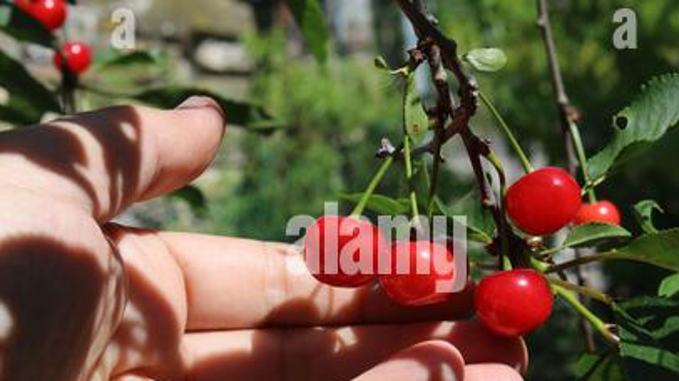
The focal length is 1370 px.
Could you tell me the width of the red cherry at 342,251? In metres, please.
0.019 m
